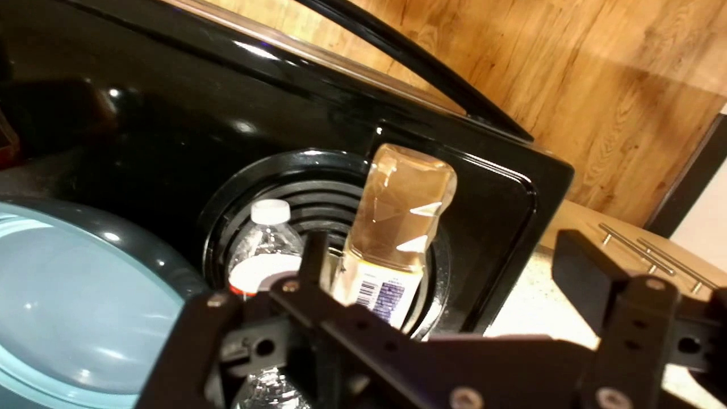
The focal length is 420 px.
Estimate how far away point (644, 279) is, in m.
0.121
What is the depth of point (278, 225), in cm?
31.8
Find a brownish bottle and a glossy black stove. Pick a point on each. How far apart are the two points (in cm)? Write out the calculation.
Brownish bottle: pixel (410, 186), depth ≈ 29.8 cm
Glossy black stove: pixel (152, 100), depth ≈ 33.4 cm
Offset across the image ≈ 21.5 cm
Depth offset = 33.4 − 29.8 = 3.6 cm
Distance = √(offset across the image² + depth offset²) = √(21.5² + 3.6²) = 21.8 cm
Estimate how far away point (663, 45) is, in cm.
113.4
